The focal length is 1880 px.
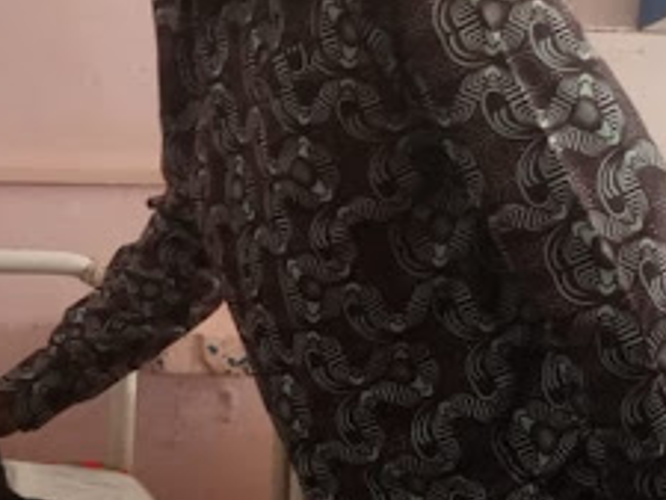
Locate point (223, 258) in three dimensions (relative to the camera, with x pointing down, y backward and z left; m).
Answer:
(0.01, -1.49, 0.09)

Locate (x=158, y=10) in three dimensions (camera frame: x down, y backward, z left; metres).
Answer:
(-0.20, -1.54, 0.14)

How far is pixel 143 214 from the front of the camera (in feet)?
7.97

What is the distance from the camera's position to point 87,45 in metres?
2.35

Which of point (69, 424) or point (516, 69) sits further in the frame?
point (69, 424)

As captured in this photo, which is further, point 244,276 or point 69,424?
point 69,424

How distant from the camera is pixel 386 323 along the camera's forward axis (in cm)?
137

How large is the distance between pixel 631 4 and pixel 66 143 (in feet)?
2.54

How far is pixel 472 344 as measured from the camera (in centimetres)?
137

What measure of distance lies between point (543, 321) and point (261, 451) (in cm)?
130

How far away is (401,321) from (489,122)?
0.19 metres

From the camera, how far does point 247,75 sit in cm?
140

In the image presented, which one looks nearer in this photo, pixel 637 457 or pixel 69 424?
pixel 637 457

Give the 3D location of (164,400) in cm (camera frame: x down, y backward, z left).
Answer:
(20, -251, 22)

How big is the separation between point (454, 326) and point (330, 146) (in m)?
0.16

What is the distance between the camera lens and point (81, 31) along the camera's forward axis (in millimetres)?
2341

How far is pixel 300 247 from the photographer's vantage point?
1.37 metres

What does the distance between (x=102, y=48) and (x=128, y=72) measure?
0.05 metres

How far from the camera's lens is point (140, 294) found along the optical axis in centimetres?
173

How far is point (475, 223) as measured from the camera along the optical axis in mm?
1316

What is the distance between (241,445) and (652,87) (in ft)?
2.39
